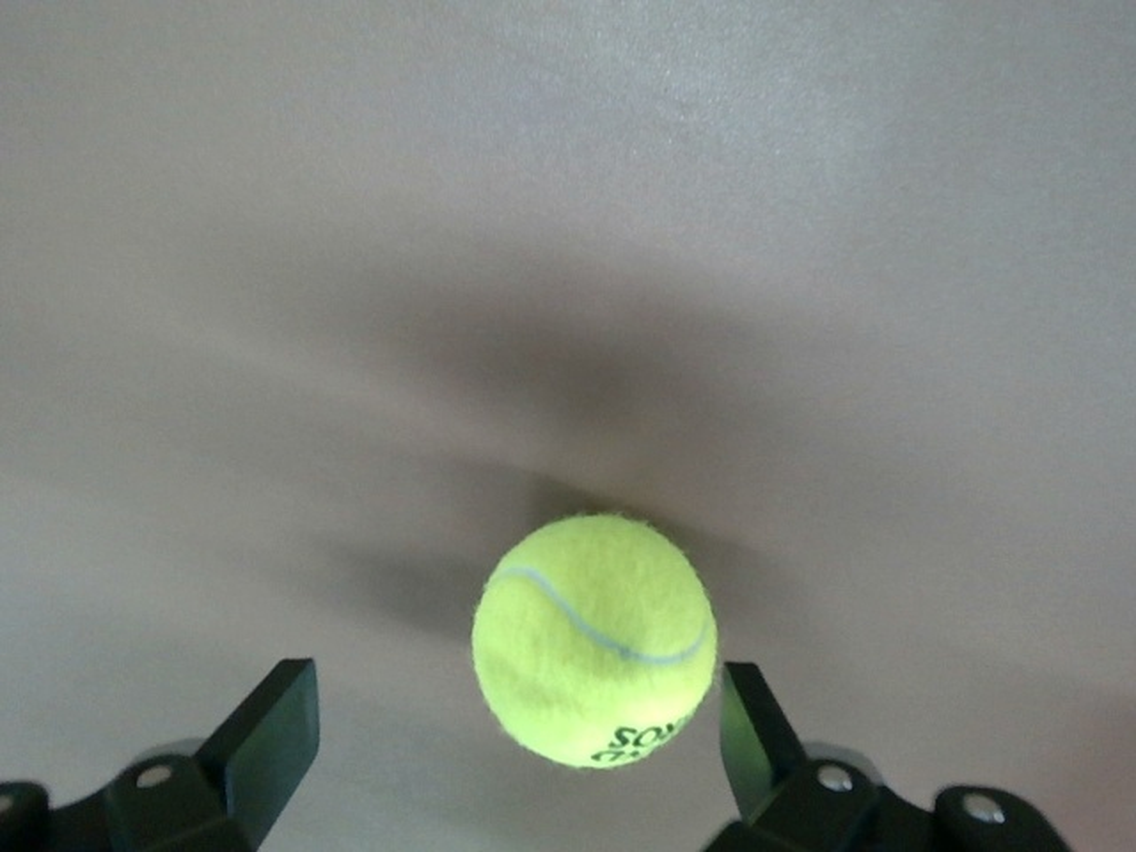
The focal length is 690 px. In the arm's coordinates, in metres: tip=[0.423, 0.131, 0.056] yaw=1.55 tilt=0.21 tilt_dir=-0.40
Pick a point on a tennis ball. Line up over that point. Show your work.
Tennis ball: at (593, 639)
Going straight down, the gripper lands at: (529, 666)
Gap right in the image ≈ 0.015 m
Gap up in the image ≈ 0.008 m
Image right, in the arm's axes = (cos(yaw), sin(yaw)) = (cos(1.55), sin(1.55)) = (0.021, 1.000)
Image up, in the arm's axes = (-sin(yaw), cos(yaw)) = (-1.000, 0.021)
Move = gap right × image right + gap up × image up = 0.015 × (0.021, 1.000) + 0.008 × (-1.000, 0.021) = (-0.008, 0.015) m
Target = tip + move = (0.423, 0.131) + (-0.008, 0.015) = (0.415, 0.146) m
Distance to move = √((-0.008)² + 0.015²) = 0.017 m
Lined up before moving (within 0.02 m)? 0.017 < 0.02, so yes
